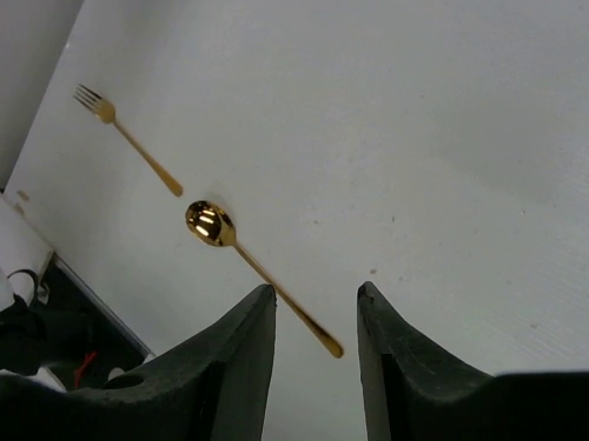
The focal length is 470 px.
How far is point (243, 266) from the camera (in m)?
0.45
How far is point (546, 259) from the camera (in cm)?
32.6
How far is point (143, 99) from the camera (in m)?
0.53
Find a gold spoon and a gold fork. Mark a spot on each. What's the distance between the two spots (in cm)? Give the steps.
Gold spoon: pixel (207, 220), depth ≈ 44.5 cm
Gold fork: pixel (85, 97), depth ≈ 56.4 cm
Offset across the image ≈ 23.9 cm
Depth offset = 56.4 − 44.5 = 11.9 cm
Straight-line distance = √(offset across the image² + depth offset²) = √(23.9² + 11.9²) = 26.7 cm
